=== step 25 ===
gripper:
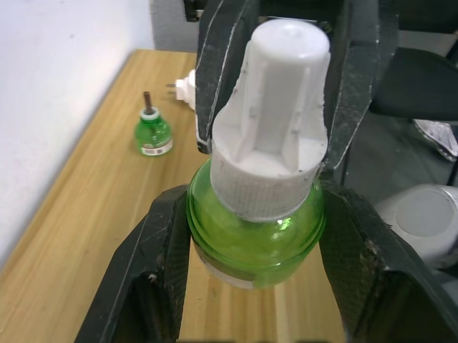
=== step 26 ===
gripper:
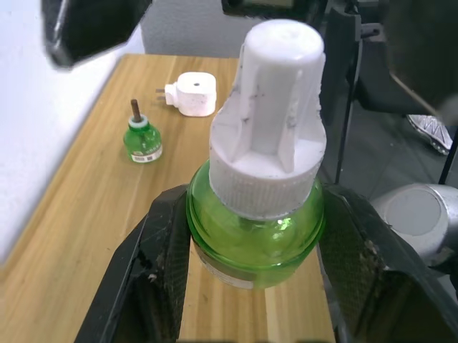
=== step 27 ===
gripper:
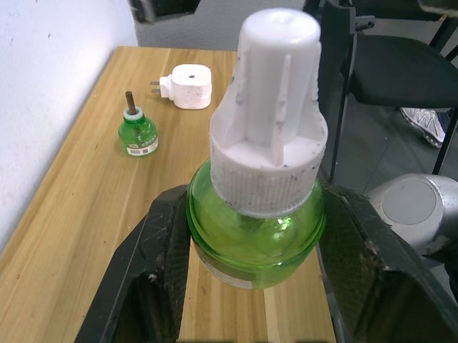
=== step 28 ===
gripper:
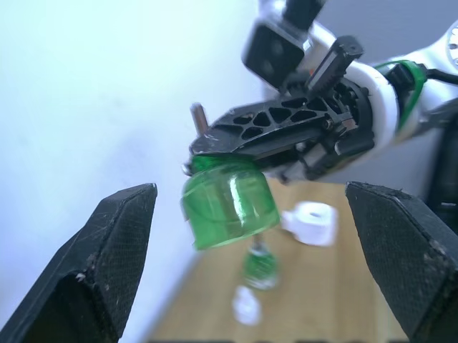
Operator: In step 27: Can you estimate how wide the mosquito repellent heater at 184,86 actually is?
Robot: Best guess: 0.076 m.
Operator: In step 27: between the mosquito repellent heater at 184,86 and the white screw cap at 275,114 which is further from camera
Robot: The mosquito repellent heater is further.
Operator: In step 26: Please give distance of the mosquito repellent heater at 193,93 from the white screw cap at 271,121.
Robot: My estimate is 0.349 m.
